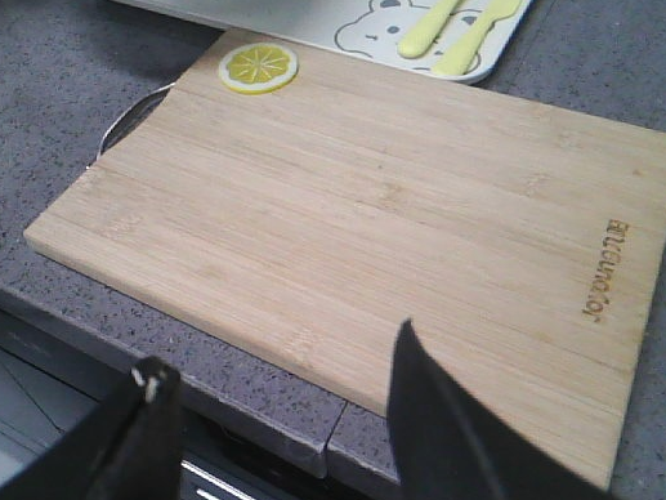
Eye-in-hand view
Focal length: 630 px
> Moving forward 0.1 meters along where it's aimed, does the hand stay short of the cutting board at (x=336, y=206)? True or false?
true
> pointing line of jaws within 0.045 meters of the cutting board at (x=336, y=206)
True or false?
false
